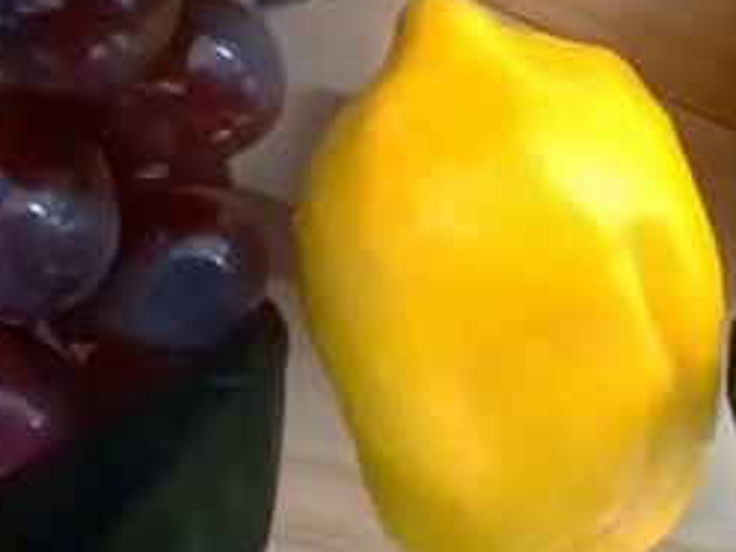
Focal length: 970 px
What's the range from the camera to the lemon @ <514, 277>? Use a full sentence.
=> In this image, the depth of the lemon @ <514, 277> is roughly 9.0 centimetres.
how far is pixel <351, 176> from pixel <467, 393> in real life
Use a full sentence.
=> The distance of pixel <467, 393> from pixel <351, 176> is about 2.4 centimetres.
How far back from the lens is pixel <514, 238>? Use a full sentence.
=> The distance from the camera to pixel <514, 238> is 9.0 centimetres.
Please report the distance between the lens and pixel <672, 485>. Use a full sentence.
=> From the lens, pixel <672, 485> is about 10.3 centimetres away.
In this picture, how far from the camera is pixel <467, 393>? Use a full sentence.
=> The depth of pixel <467, 393> is 9.4 centimetres.
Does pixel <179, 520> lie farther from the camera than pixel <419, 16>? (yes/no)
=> no
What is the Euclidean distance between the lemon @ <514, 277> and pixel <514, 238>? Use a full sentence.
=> From the lemon @ <514, 277> to pixel <514, 238> it is 0.4 centimetres.
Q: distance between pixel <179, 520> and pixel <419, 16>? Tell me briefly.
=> Straight-line distance, pixel <179, 520> to pixel <419, 16>: 5.2 centimetres.
